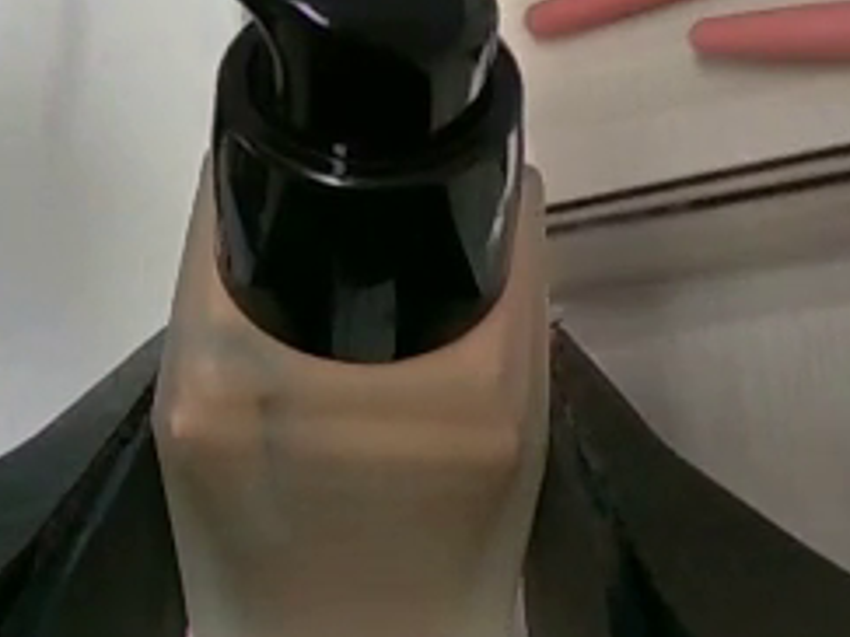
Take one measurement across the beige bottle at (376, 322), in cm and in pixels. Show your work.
Real size ≈ 3.1 cm
Edge pixels: (171, 311), (548, 333)
Size in pixels = sqrt((548 - 171)^2 + (333 - 311)^2) = 378 px
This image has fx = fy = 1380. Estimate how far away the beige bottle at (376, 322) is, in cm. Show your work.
Distance = focal length * real size / size in pixels = 1380 * 3.1 / 378 = 11.3 cm
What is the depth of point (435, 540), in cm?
11.7
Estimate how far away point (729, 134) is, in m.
0.26
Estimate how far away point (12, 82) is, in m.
0.35
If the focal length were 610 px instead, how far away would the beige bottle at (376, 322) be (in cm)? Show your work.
Distance = focal length * real size / size in pixels = 610 * 3.1 / 378 = 5.0 cm
